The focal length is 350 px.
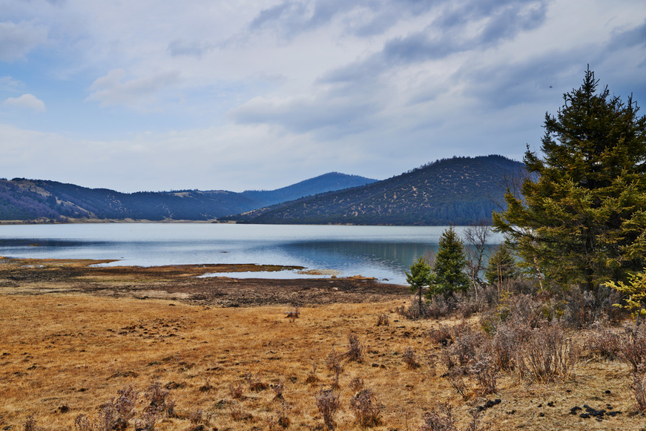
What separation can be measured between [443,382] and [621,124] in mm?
12895

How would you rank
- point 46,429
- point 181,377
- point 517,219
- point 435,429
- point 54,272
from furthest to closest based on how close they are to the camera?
point 54,272
point 517,219
point 181,377
point 46,429
point 435,429

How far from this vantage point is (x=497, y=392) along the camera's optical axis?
7482 mm

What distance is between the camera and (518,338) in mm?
8793

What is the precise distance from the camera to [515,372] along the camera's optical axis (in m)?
8.29

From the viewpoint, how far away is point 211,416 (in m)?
8.19

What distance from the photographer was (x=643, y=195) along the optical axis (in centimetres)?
1274

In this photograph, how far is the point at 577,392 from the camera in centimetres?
659

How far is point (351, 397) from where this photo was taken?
9.00 metres

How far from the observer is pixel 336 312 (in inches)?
996

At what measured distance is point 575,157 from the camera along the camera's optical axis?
15.0 meters

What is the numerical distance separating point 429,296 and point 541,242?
860cm

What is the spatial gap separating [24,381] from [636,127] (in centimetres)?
2432

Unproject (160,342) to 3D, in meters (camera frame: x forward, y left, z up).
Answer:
(16.07, 7.74, -6.02)

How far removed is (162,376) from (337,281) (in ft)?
119

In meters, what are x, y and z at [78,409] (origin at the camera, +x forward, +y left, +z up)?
(8.55, 6.23, -4.95)

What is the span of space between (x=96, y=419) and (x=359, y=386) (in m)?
6.51

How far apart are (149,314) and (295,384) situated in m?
16.2

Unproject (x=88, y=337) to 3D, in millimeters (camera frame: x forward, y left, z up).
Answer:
(16159, 11340, -5913)

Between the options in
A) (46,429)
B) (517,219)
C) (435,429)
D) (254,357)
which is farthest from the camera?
(517,219)

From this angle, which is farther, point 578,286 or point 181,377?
point 578,286

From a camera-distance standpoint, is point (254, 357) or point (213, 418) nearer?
point (213, 418)

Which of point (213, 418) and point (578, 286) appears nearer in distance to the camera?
point (213, 418)
